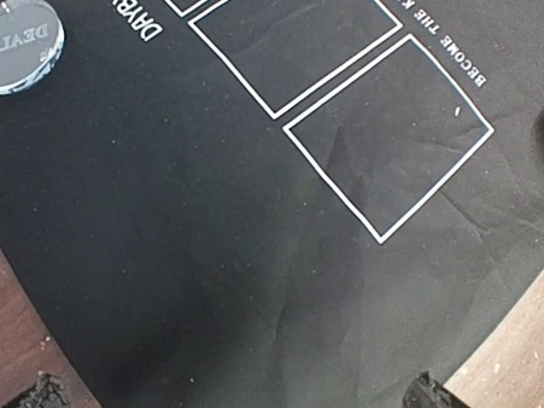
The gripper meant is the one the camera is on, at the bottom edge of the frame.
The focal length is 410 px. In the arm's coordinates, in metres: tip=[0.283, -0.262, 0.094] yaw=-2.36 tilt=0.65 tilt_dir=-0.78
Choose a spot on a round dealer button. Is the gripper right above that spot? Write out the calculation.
Round dealer button: at (13, 46)
Where the gripper would land: (240, 356)
Offset right in the picture ≈ -0.124 m
Offset up in the picture ≈ 0.154 m
Picture right, in the arm's axes = (cos(yaw), sin(yaw)) = (cos(-2.36), sin(-2.36)) = (-0.710, -0.704)
Picture up, in the arm's axes = (-sin(yaw), cos(yaw)) = (0.704, -0.710)
Move = offset right * picture right + offset up * picture up = -0.124 * (-0.710, -0.704) + 0.154 * (0.704, -0.710) = (0.196, -0.022) m
New position = tip + move = (0.283, -0.262) + (0.196, -0.022) = (0.479, -0.284) m
Distance to move = sqrt(0.196^2 + (-0.022)^2) = 0.197 m
Lined up (within 0.02 m)? 0.197 >= 0.02, so no
